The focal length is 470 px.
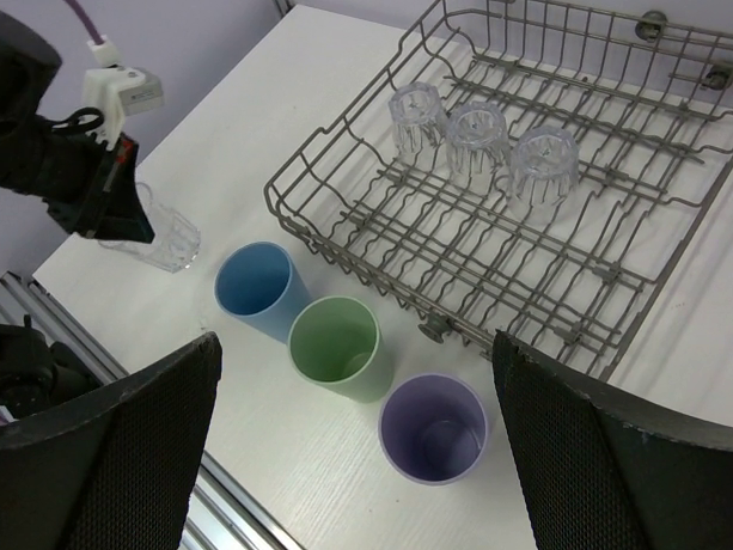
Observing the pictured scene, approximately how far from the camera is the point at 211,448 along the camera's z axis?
1.762 ft

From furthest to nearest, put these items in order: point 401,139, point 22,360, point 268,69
point 268,69 > point 401,139 > point 22,360

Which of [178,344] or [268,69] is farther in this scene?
[268,69]

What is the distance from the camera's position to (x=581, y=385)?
9.9 cm

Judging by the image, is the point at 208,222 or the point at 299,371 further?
the point at 208,222

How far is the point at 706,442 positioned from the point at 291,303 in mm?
433

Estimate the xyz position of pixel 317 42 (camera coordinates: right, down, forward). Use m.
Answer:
(-0.089, -0.422, 0.846)

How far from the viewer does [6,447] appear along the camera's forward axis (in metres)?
0.06

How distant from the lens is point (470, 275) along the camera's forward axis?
55.6 cm

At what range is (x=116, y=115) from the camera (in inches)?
15.20

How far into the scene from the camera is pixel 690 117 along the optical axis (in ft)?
1.90

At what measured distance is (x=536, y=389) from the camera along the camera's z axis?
11.2 centimetres

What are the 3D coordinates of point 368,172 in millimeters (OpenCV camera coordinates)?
(3, -146, 670)

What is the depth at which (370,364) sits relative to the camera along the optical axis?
407mm

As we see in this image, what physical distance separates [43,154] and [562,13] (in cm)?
62.8

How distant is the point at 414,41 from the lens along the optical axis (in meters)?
0.78

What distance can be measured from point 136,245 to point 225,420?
0.738ft

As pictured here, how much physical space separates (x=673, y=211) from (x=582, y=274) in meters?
0.13

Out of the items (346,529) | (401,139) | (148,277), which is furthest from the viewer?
(148,277)

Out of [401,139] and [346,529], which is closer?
[346,529]

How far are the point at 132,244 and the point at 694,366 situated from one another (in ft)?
1.92

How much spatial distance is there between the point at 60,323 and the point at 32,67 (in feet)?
1.58

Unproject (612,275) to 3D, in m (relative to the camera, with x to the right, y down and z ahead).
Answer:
(0.268, 0.001, 0.510)
